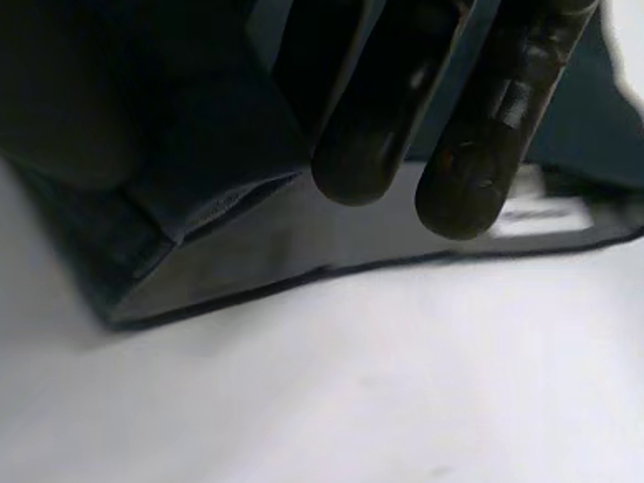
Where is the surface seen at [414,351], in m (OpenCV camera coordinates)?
(0.034, 0.041, 0.249)

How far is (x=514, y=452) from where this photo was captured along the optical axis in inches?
10.52

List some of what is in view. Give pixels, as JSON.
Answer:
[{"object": "white label", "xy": [532, 205]}]

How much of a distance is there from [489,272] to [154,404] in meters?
0.163

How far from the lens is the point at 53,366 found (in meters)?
0.169

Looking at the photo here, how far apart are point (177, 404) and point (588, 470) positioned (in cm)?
19.4

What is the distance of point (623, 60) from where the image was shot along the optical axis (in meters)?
0.438

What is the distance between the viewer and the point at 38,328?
0.169 meters

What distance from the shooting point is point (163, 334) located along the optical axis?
7.49 inches

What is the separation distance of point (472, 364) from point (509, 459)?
0.127 ft

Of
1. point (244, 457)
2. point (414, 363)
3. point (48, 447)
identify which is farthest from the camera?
point (414, 363)

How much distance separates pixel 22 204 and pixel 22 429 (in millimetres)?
61

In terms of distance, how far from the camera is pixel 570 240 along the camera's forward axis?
0.326 m

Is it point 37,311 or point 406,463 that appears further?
point 406,463

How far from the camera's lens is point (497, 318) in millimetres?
284

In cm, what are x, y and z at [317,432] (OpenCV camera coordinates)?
(-0.2, 6.1, 21.3)

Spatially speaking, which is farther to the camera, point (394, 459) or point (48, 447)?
point (394, 459)

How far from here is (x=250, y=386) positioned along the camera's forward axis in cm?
20.3
